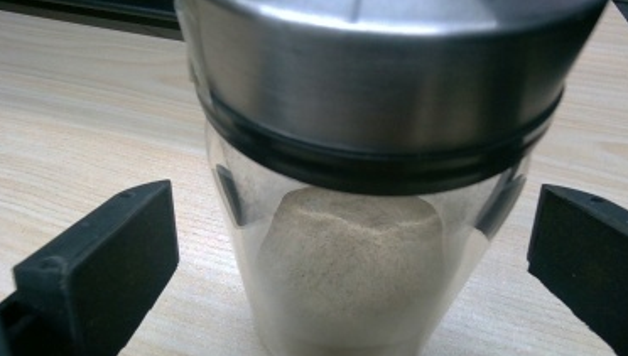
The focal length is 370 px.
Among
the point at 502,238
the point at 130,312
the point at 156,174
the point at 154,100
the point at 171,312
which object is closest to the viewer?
the point at 130,312

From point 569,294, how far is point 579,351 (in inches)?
4.79

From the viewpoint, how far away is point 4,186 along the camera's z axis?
9.44 inches

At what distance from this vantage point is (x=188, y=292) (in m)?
0.189

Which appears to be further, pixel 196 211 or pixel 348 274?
pixel 196 211

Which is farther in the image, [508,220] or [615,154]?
[615,154]

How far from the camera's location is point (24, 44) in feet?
1.262

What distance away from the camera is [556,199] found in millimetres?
85

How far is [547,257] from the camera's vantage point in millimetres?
89

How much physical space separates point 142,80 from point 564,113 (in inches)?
14.71

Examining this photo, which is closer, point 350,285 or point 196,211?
point 350,285

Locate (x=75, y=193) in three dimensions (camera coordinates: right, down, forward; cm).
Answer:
(-15.4, 1.0, 23.7)

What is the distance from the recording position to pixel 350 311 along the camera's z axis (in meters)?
0.106

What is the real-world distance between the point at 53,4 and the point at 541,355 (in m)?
0.603

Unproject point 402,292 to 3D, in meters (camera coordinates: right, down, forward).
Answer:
(0.021, 0.027, 0.086)

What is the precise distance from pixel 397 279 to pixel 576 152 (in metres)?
0.261

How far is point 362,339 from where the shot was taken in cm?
11.8

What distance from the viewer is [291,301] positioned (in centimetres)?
9.3

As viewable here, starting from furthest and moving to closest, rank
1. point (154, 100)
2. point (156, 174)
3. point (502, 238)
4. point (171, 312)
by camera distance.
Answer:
point (154, 100)
point (156, 174)
point (502, 238)
point (171, 312)

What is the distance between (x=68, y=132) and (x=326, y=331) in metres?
0.267

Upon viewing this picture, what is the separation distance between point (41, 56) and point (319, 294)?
420 mm

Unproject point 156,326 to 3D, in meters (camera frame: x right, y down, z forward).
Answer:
(-0.075, 0.071, 0.177)

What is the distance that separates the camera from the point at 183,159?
0.262 m
